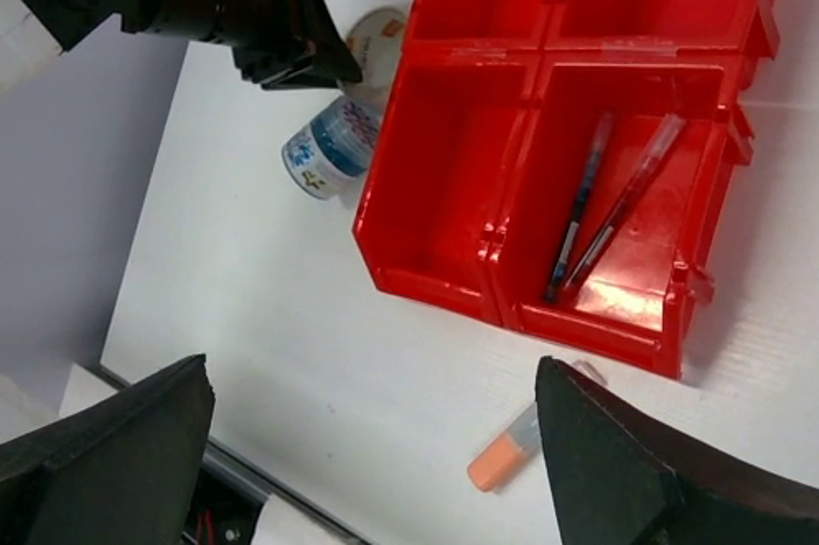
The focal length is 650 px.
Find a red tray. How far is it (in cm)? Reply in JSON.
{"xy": [564, 13], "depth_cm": 41.0}
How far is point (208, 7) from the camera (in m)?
0.451
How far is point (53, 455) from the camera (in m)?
0.087
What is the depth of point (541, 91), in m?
0.408
